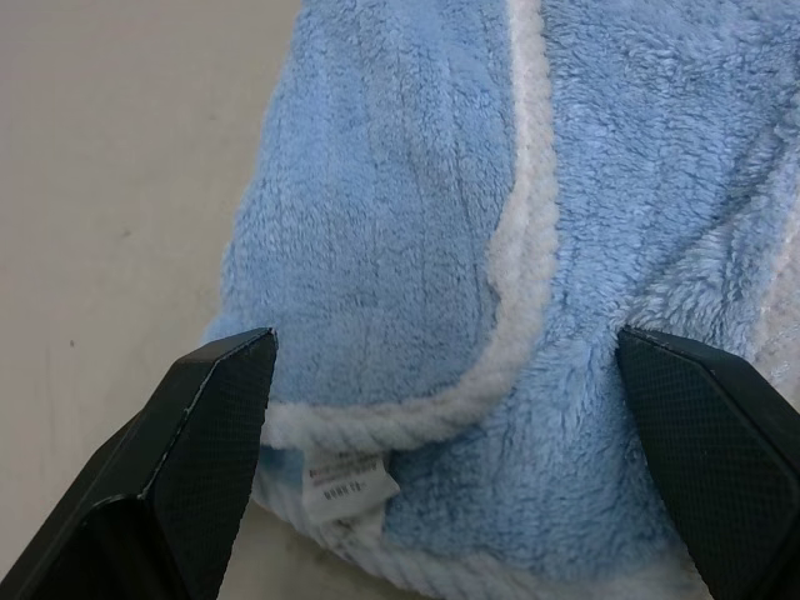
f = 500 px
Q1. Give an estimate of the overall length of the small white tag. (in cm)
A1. 1.8 cm

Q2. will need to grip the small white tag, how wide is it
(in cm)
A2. 1.2 cm

